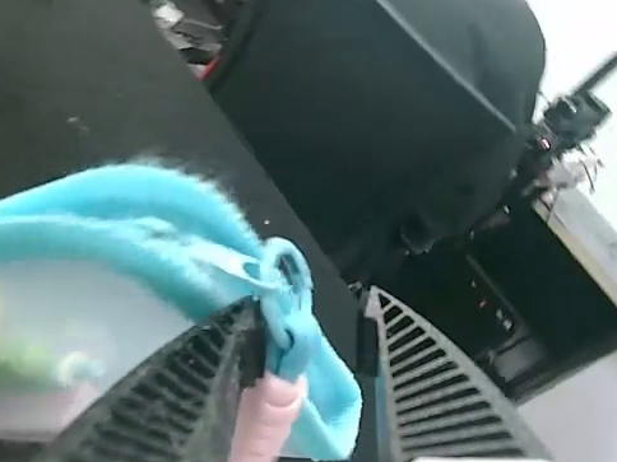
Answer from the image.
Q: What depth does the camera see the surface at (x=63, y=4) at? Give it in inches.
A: 21.1 inches
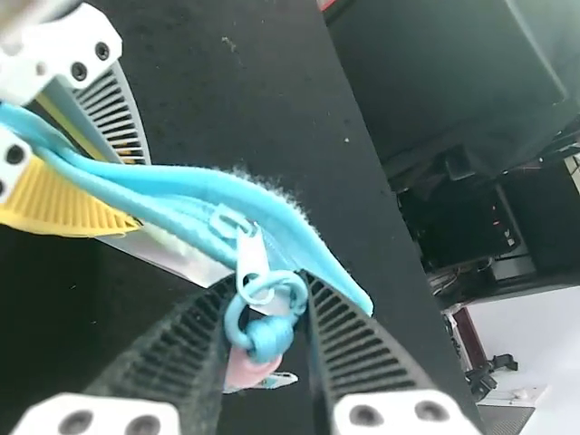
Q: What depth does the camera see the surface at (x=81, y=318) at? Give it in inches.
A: 10.7 inches
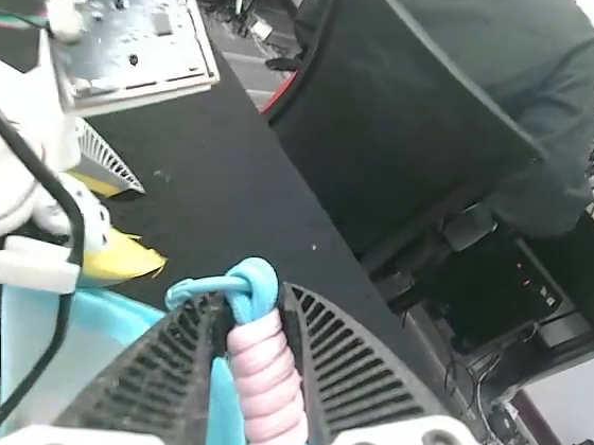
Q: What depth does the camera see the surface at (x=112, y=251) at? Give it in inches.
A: 8.6 inches
